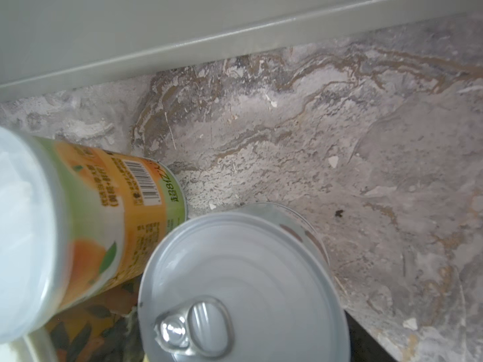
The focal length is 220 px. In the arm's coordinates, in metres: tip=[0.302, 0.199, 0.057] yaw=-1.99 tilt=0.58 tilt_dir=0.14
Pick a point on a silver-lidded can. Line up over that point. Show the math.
Silver-lidded can: pixel (243, 321)
Where the gripper would land: (235, 322)
Offset right in the image ≈ 0.008 m
Offset up in the image ≈ 0.009 m
Image right, in the arm's axes = (cos(yaw), sin(yaw)) = (cos(-1.99), sin(-1.99)) = (-0.407, -0.913)
Image up, in the arm's axes = (-sin(yaw), cos(yaw)) = (0.913, -0.407)
Move = offset right * image right + offset up * image up = 0.008 * (-0.407, -0.913) + 0.009 * (0.913, -0.407) = (0.005, -0.011) m
New position = tip + move = (0.302, 0.199) + (0.005, -0.011) = (0.307, 0.188) m
Distance to move = sqrt(0.005^2 + (-0.011)^2) = 0.012 m
Lined up already (within 0.02 m)? 0.012 < 0.02, so yes
